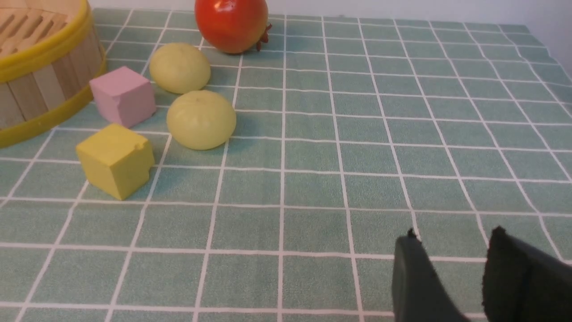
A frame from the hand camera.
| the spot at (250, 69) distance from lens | 45 centimeters |
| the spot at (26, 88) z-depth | 32 centimeters |
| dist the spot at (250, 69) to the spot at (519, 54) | 34 centimeters |
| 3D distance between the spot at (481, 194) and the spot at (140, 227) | 26 centimeters |
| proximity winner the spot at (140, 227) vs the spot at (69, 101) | the spot at (140, 227) |
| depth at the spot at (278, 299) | 25 centimeters |
